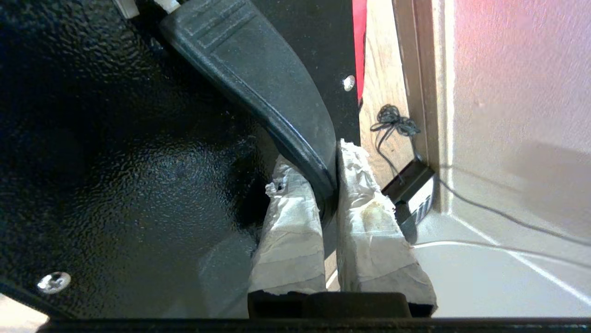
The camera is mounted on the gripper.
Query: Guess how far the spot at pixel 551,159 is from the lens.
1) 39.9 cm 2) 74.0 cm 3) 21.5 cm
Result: 1) 39.9 cm
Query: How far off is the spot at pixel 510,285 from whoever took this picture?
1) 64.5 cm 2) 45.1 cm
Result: 1) 64.5 cm
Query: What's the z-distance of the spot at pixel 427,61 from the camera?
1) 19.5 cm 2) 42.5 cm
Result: 2) 42.5 cm
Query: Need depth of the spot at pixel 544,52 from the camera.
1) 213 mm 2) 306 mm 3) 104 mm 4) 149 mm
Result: 2) 306 mm
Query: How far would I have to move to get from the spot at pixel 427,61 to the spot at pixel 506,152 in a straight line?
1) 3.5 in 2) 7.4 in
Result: 2) 7.4 in
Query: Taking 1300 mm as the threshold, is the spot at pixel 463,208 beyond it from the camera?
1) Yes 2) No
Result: 2) No
